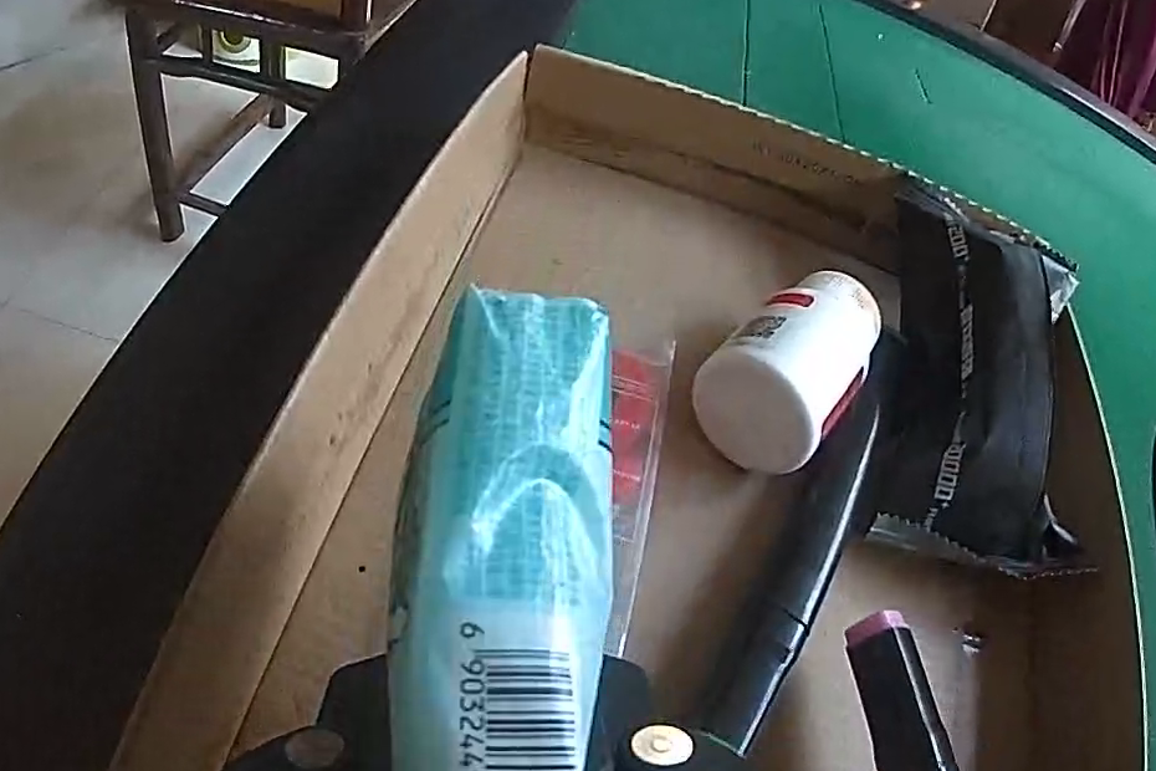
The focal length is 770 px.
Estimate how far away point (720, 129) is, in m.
0.233
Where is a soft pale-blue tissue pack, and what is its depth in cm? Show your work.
Position in the image: (506, 496)
Edges: (392, 610), (608, 616)
Size in the image = sqrt((608 - 392)^2 + (616 - 610)^2) = 216 px
Actual size: about 2.2 cm
Depth = focal length * actual size / size in the image = 770 * 2.2 / 216 = 7.8 cm
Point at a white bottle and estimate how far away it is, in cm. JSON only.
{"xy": [783, 373], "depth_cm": 16.5}
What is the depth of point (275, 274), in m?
0.213
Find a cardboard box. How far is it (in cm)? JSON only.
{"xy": [651, 199], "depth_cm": 24.8}
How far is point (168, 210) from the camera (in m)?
1.192
